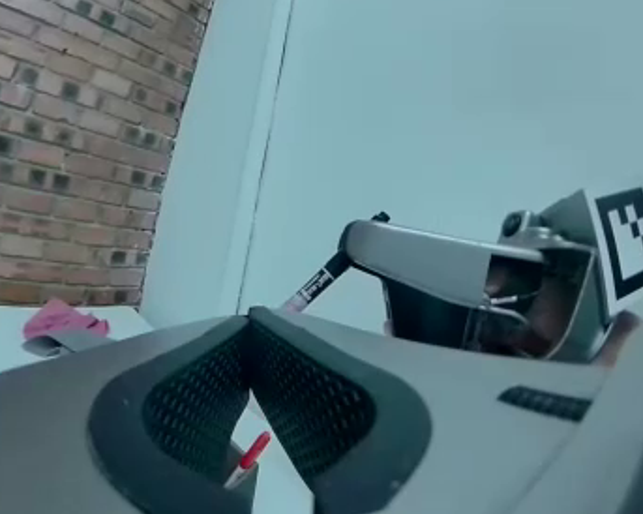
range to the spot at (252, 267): 22.0 inches
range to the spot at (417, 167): 16.7 inches
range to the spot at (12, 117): 13.5 inches
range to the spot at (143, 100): 24.2 inches
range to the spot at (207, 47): 27.0 inches
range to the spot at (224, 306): 21.6 inches
